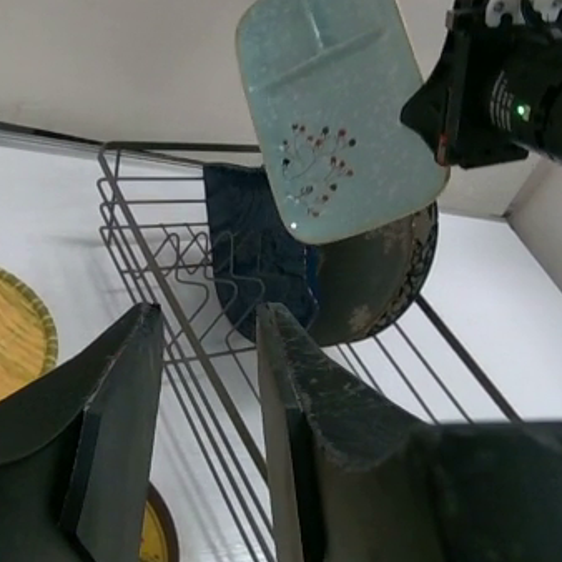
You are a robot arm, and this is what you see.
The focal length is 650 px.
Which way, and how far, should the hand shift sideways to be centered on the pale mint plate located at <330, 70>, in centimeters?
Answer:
Right 8.2 centimeters.
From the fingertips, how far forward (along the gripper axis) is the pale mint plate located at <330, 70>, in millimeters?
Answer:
333 millimeters.
